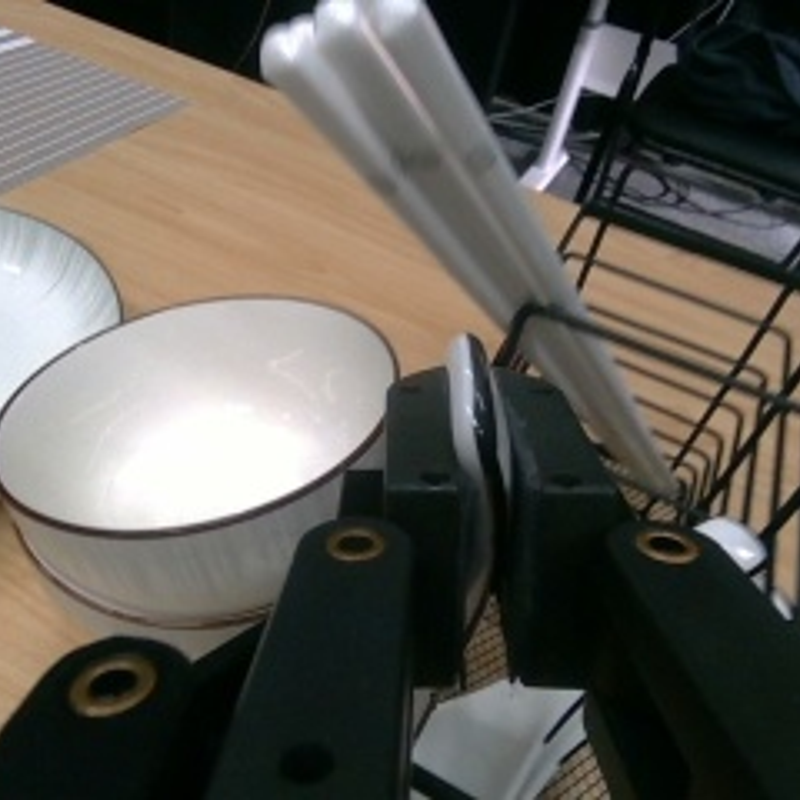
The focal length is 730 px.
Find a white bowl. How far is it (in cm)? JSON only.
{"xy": [195, 438], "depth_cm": 24.4}
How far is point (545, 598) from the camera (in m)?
0.08
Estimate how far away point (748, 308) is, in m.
0.46
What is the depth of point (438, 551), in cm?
7.7
